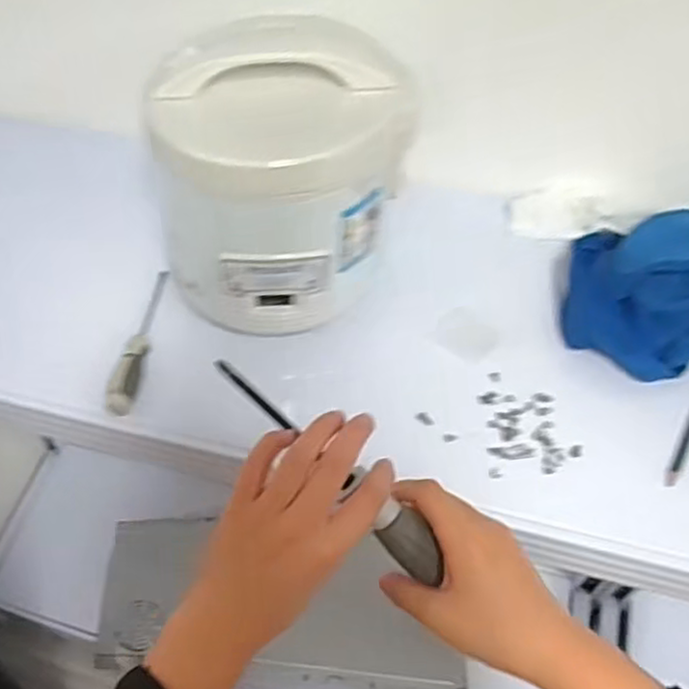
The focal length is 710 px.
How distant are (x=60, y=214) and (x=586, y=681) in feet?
3.35

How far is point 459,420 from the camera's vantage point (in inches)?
25.86

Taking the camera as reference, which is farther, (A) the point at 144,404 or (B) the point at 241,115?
(A) the point at 144,404

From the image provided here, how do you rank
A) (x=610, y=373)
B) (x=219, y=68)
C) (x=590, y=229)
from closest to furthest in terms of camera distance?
(x=219, y=68)
(x=610, y=373)
(x=590, y=229)

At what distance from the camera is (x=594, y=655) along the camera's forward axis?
0.35 metres

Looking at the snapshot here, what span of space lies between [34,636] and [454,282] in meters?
1.18

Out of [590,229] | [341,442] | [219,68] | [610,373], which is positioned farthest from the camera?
[590,229]

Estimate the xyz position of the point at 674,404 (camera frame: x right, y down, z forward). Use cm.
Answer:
(28.3, 6.2, 68.7)

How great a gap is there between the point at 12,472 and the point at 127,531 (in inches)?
10.65

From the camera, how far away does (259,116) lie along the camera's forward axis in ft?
1.98

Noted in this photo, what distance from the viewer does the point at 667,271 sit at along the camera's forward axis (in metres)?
0.72

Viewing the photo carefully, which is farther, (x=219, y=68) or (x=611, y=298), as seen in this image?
(x=611, y=298)

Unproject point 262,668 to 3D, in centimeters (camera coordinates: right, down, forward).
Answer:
(-14.4, 58.5, 119.3)

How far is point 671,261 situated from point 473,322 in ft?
0.56

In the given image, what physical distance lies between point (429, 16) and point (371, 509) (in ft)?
2.08

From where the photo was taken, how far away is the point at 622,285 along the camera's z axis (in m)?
0.72

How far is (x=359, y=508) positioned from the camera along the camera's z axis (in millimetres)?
371

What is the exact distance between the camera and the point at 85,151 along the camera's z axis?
3.656 feet

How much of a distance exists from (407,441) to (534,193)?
1.114 feet

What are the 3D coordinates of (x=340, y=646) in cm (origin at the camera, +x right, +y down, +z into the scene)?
(-0.6, 54.5, 122.0)

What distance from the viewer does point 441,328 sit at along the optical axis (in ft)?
2.38

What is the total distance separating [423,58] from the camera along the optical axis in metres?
0.87

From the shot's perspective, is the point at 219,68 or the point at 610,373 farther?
the point at 610,373
